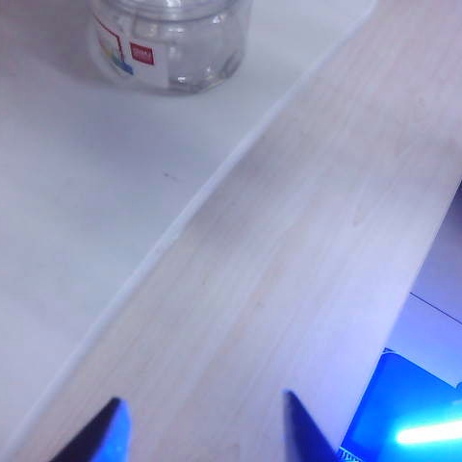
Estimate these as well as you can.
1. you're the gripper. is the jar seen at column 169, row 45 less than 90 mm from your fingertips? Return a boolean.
False
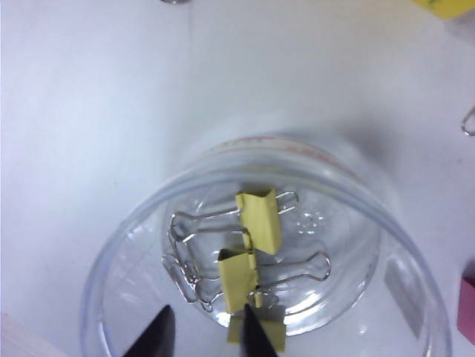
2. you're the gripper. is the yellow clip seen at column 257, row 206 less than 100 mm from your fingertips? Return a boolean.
True
